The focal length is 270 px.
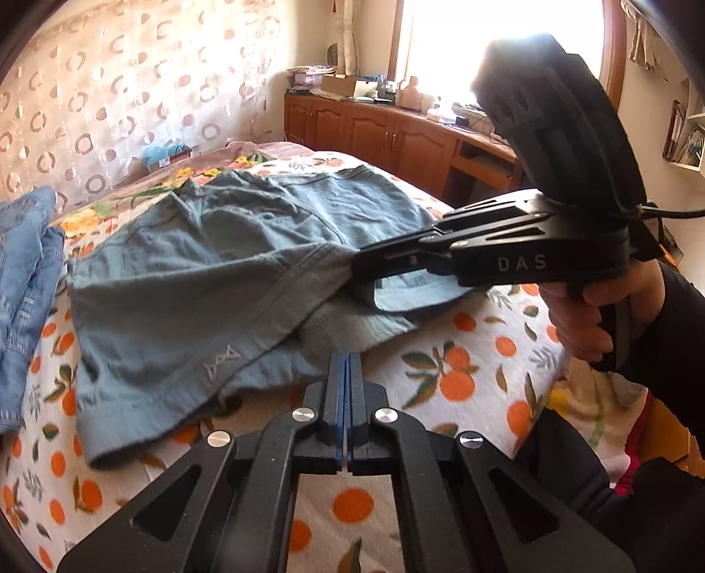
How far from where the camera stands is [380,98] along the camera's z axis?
4.794ft

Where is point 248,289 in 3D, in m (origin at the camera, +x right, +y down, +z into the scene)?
(-0.067, -0.005, 0.178)

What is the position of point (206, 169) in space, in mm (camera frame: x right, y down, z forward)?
(-629, -571, 1015)

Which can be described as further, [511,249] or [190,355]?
[190,355]

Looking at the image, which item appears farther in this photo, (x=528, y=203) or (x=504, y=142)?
(x=504, y=142)

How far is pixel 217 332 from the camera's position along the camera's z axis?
6.52 inches

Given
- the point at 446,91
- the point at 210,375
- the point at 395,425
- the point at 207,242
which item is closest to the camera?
the point at 395,425

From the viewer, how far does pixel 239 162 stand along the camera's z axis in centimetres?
107.0

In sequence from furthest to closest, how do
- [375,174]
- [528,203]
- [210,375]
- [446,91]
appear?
[446,91], [375,174], [210,375], [528,203]

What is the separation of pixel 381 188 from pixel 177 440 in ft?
1.187

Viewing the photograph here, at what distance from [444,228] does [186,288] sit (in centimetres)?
19.0

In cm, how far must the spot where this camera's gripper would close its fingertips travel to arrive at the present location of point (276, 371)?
4.6

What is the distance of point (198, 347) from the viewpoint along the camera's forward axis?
161 millimetres

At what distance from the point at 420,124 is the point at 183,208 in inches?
52.62

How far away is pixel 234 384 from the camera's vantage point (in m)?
0.144

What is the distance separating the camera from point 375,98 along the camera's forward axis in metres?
1.432

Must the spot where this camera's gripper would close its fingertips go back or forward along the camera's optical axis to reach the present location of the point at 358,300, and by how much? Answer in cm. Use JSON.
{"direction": "forward", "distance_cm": 4.7}

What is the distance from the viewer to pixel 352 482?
0.123m

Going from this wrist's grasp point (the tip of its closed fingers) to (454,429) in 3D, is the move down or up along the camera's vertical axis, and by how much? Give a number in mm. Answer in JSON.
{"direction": "down", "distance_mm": 49}

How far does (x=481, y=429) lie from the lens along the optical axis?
146mm

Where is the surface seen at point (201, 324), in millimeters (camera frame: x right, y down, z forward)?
(-101, 20, 170)

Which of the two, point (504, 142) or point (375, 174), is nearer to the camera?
point (375, 174)

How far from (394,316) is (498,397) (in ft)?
0.321

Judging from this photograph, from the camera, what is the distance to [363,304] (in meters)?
0.176

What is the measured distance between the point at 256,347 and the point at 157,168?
184.3 centimetres

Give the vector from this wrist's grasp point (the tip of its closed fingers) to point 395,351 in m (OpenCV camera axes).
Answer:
(0.035, 0.004, 0.056)

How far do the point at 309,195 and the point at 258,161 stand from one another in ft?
3.201
